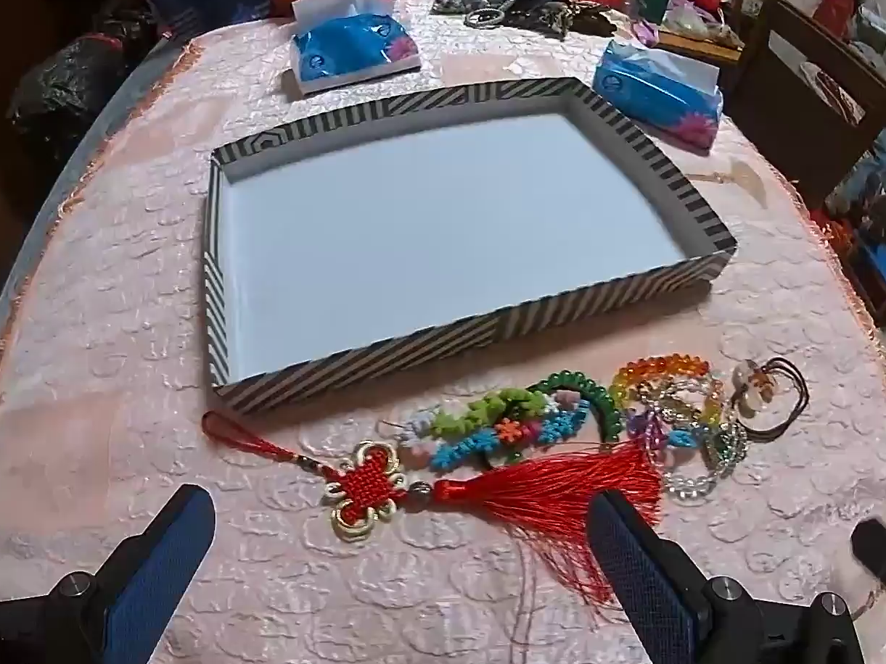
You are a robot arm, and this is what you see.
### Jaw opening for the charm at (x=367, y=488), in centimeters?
About 4.5 centimeters.

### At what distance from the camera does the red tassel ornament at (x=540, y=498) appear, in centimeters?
About 20.4 centimeters.

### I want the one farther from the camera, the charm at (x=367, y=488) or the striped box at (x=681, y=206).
The striped box.

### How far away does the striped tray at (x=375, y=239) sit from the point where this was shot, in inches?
About 11.2 inches.

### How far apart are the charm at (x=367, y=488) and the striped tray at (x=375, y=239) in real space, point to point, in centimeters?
About 16.1 centimeters.

